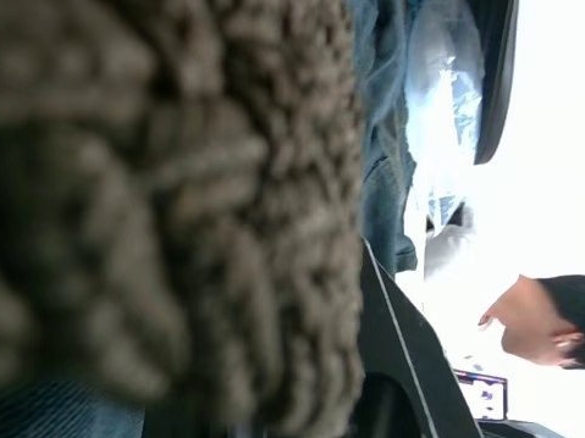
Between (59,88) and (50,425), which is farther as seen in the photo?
(50,425)

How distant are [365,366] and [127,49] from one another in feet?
0.156

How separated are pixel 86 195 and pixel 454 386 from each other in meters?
0.051

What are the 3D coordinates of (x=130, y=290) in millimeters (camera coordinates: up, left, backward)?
(-7, 17, -48)

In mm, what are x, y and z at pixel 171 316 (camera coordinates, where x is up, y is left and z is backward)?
(-10, 13, -51)

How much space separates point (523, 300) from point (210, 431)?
1021 millimetres

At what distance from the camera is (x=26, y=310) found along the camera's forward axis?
0.150 feet

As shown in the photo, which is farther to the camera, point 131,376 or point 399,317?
point 399,317

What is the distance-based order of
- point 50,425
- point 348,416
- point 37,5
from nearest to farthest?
point 37,5 → point 348,416 → point 50,425

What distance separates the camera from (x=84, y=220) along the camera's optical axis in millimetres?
46

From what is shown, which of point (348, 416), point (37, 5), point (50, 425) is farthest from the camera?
point (50, 425)

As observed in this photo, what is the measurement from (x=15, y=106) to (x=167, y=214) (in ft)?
0.058

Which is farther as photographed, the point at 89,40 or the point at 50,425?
the point at 50,425

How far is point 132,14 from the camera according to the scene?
0.047 m

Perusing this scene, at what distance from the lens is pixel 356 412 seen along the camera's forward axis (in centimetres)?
6.4

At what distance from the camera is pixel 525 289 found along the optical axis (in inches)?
38.13

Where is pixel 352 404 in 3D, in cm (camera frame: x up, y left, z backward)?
(-2.4, -0.8, -6.3)

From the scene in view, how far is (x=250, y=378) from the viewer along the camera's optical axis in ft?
0.179

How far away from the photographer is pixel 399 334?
2.62 inches

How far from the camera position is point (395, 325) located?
0.067m

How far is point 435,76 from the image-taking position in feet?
1.724

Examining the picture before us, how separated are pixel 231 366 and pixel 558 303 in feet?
3.422
